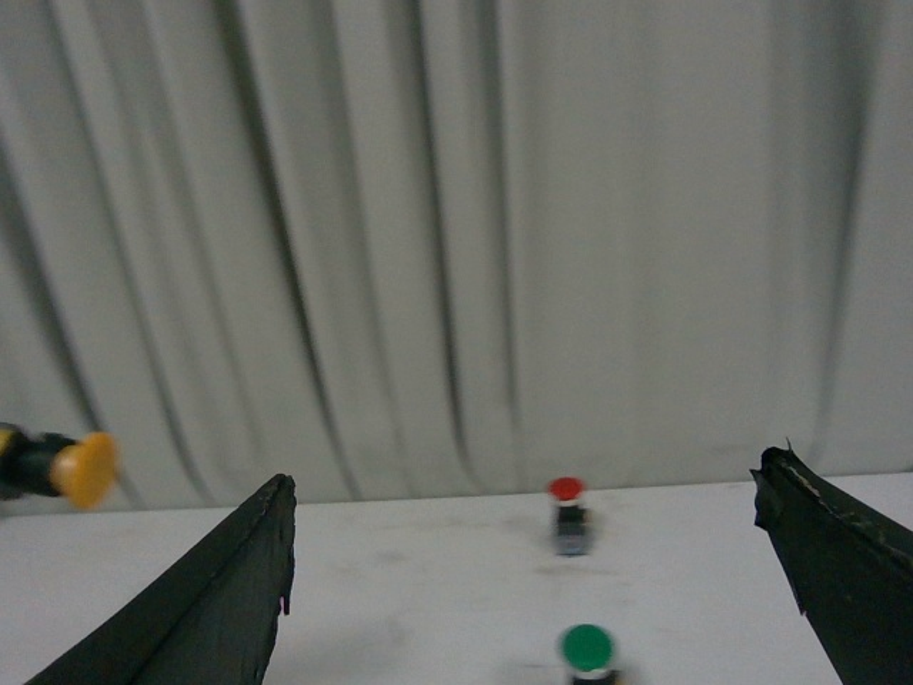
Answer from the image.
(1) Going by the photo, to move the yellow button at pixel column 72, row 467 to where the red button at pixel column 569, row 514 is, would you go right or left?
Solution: Right.
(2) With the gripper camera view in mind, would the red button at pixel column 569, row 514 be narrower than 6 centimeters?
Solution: Yes.
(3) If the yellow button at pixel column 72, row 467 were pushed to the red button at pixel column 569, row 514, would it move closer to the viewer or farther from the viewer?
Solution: Farther.
